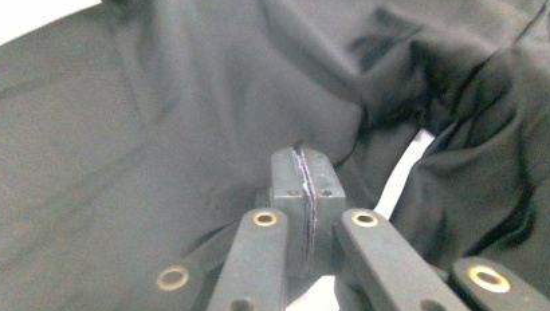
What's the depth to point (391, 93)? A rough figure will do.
5 inches
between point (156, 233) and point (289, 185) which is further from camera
point (156, 233)
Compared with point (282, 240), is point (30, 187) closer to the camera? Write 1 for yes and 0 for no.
0
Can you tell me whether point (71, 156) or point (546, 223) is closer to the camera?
point (546, 223)
